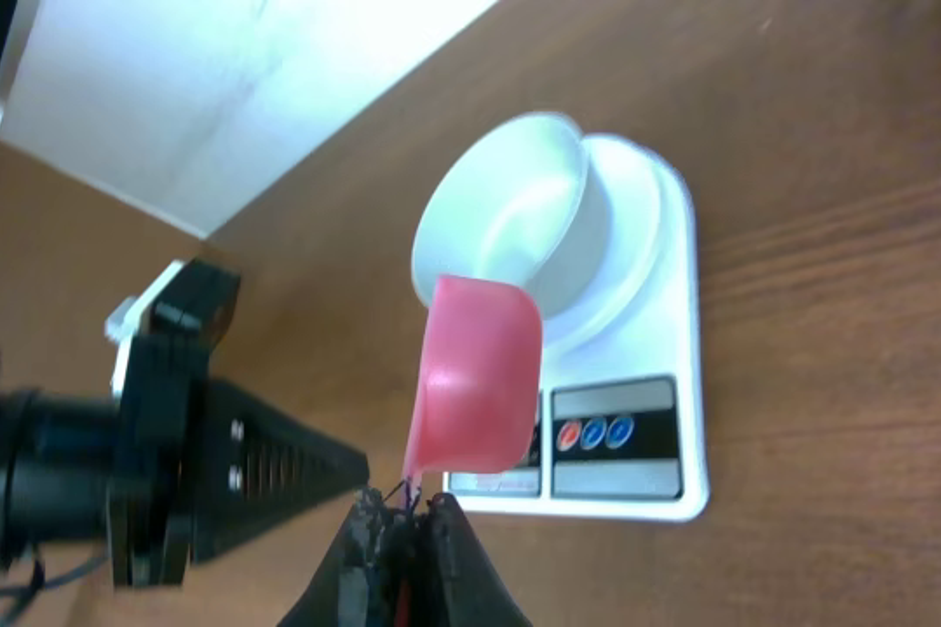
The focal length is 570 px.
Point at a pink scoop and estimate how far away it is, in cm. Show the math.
Position in the image: (481, 345)
Opposite edges: (464, 471), (494, 282)
Span in pixels = √((494 - 464)² + (471 - 282)²) = 191 px
True span ≈ 3.7 cm
Distance = focal length · true span / span in pixels = 570 · 3.7 / 191 = 11.0 cm
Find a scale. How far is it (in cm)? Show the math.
Position in the image: (614, 462)
Opposite edges: (564, 515), (691, 211)
Span in pixels = √((691 - 564)² + (515 - 211)²) = 329 px
True span ≈ 16.7 cm
Distance = focal length · true span / span in pixels = 570 · 16.7 / 329 = 28.9 cm
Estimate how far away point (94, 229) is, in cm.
94.3
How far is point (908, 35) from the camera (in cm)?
26.4
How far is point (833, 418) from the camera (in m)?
0.224
